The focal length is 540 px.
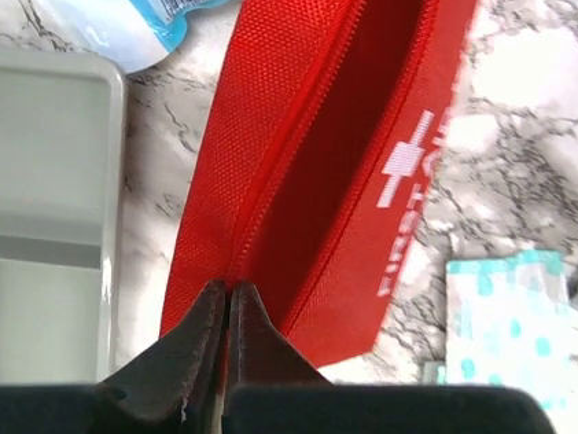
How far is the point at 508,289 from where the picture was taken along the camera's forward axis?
26.2 cm

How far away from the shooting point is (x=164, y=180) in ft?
0.831

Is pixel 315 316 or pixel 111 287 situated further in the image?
pixel 111 287

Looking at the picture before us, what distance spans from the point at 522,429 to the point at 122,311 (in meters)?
0.255

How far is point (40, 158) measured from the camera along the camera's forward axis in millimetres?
247

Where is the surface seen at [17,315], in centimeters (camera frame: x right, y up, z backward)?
(-13.7, -4.9, -26.2)

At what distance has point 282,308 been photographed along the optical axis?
16.1 centimetres

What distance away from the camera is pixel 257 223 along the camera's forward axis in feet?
0.457

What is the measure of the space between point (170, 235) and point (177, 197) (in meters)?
0.019

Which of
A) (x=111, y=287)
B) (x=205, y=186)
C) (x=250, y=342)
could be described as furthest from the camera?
(x=111, y=287)

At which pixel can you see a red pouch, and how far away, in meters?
[335, 135], 0.160 meters

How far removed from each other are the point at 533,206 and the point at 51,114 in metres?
0.231

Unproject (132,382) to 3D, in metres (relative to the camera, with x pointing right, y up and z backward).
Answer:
(-0.023, -0.024, -0.078)

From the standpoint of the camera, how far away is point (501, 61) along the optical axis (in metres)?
0.249

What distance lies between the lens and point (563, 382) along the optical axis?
0.281 meters

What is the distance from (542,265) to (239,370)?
22.1cm

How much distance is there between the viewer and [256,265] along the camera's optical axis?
15.0cm
